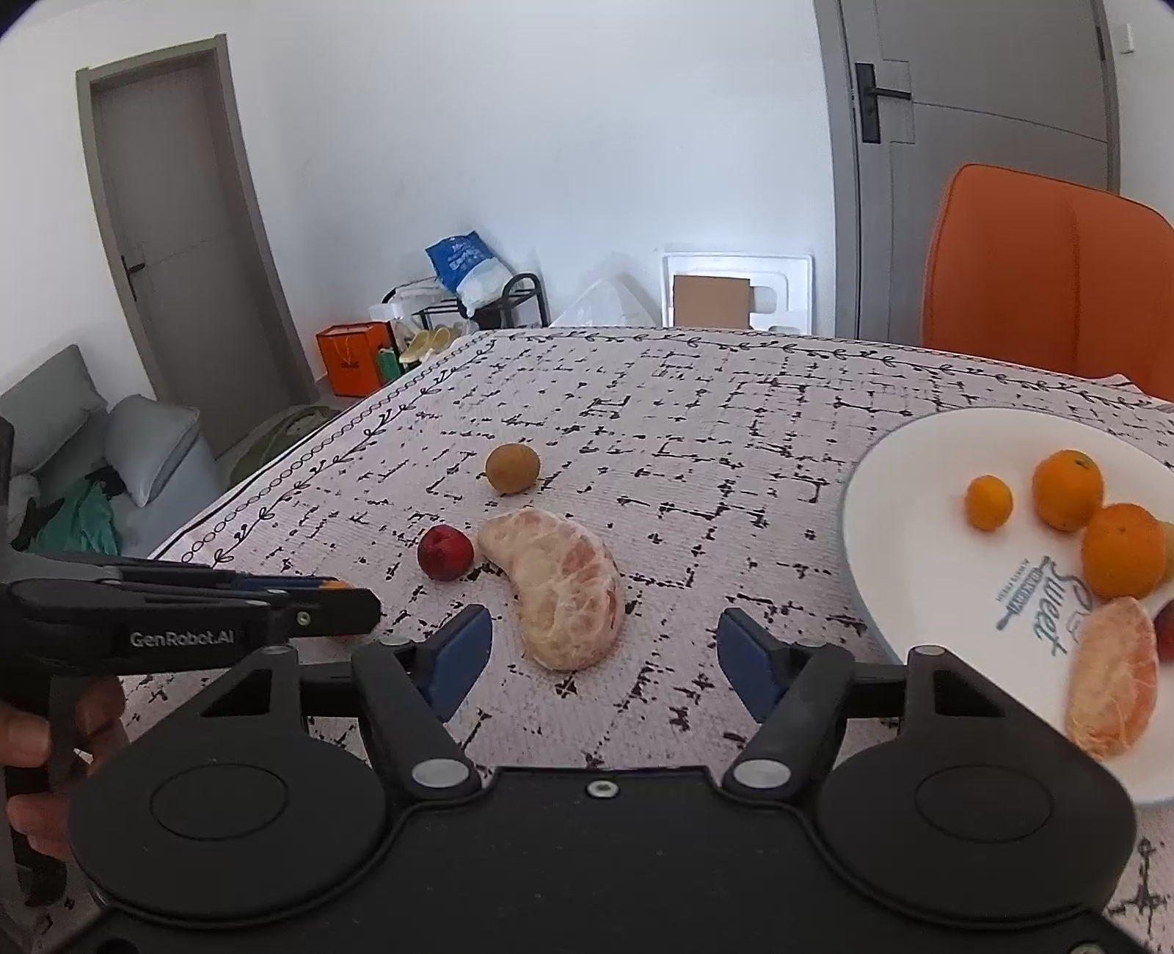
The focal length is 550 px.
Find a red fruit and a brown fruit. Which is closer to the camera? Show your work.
Red fruit: pixel (446, 551), depth ≈ 22.7 cm
Brown fruit: pixel (511, 468), depth ≈ 27.3 cm
Depths: 22.7 < 27.3
Closer to the camera: red fruit
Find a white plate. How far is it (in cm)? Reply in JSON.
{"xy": [939, 581], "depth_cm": 18.4}
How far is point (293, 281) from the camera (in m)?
2.26
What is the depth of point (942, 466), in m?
0.21
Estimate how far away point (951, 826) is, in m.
0.04
